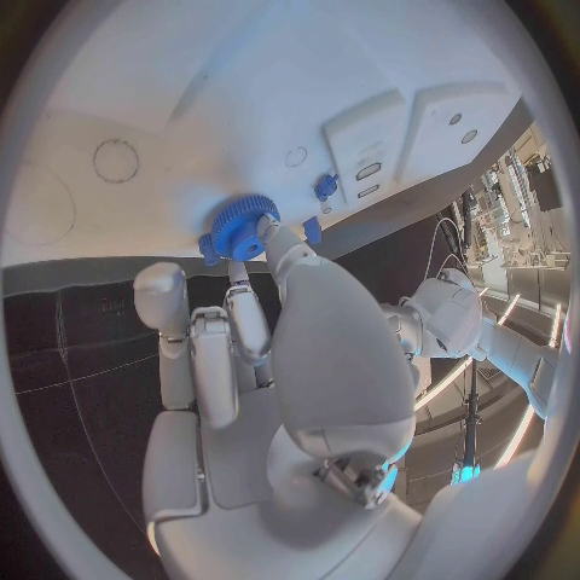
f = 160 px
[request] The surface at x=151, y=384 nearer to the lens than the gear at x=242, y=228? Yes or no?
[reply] no
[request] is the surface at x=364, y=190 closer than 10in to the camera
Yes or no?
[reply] yes
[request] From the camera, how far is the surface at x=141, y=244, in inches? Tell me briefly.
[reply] From where the picture was taken, the surface at x=141, y=244 is about 4.1in away.
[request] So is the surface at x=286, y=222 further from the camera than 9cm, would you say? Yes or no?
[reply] yes
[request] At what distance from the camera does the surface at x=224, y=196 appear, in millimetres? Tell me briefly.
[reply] Looking through the camera, the surface at x=224, y=196 is about 105mm away.
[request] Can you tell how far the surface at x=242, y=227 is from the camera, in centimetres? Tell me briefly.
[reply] The surface at x=242, y=227 has a depth from the camera of 12.5cm.
